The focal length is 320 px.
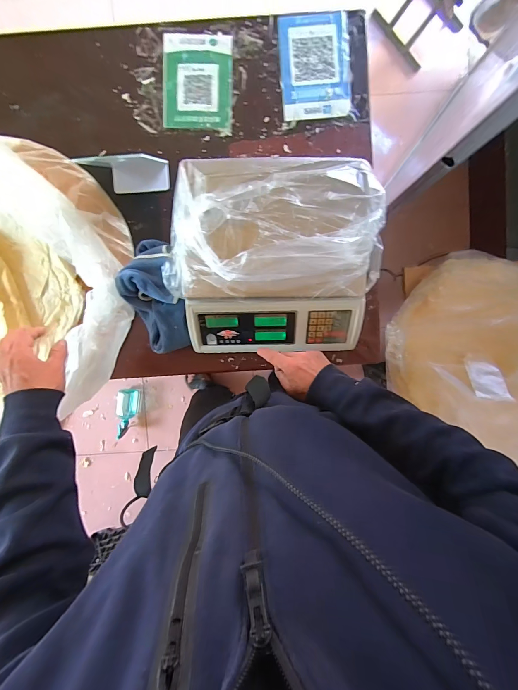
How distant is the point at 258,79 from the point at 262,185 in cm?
27.9

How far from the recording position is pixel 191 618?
0.532ft

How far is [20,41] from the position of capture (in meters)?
0.565

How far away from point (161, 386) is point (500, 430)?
3.983 ft

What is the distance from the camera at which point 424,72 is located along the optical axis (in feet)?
4.254

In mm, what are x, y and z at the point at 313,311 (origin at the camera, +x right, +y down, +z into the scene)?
(96, -59, 555)

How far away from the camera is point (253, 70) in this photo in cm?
60.9

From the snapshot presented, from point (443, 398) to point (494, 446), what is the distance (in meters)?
0.138

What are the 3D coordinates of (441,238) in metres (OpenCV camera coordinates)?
(0.808, -0.471, 1.398)

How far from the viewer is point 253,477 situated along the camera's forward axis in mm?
267

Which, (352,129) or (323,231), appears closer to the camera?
(323,231)

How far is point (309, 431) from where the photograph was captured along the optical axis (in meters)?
0.343

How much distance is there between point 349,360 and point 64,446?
0.518m

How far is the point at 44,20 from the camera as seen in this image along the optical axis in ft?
4.232

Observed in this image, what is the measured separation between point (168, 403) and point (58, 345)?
102.6 cm

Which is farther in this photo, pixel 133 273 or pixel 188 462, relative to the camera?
pixel 133 273

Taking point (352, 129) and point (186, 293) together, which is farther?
point (352, 129)

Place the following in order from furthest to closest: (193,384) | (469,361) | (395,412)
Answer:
(193,384)
(469,361)
(395,412)

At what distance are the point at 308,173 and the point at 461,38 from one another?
1.401 m

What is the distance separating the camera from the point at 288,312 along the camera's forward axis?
55.5 centimetres

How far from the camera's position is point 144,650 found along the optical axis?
0.155 meters

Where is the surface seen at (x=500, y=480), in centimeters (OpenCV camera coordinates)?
(24.1, 13.5, 31.5)

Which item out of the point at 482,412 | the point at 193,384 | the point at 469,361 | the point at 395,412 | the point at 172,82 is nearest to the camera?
the point at 395,412
